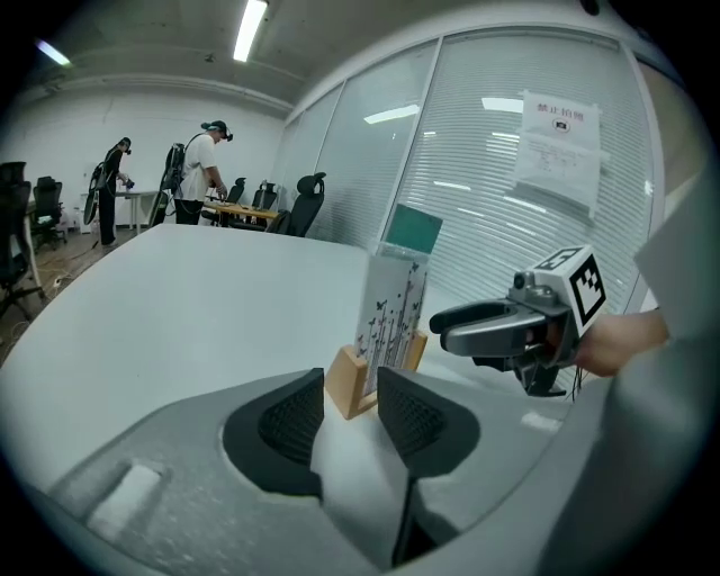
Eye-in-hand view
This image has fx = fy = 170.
Compute the norm of the vector from pixel column 312, row 291 to pixel column 363, row 140. I need it in millimeters. Leave out the unit.
1303
Is pixel column 322, row 158 at a shallower depth than pixel column 412, row 246? Reply YES or NO.
NO
Tell me how far into the scene pixel column 510, row 349 sits, measured from the camera. I need it in millimeters. Leave out the unit.
116
Say how far pixel column 510, row 349 is from pixel column 412, row 246. I need it in millimeters. Leave out the unit.
526
I want to know how far pixel column 291, row 200 is from the camera. I need it in millimeters. Leave out the unit.
2064
In this picture, how far from the camera is pixel column 363, row 140, in millimeters? Leave out the unit.
1035
Does pixel column 429, row 367 lie farther from the camera than pixel column 312, row 291? Reply YES or NO.
NO
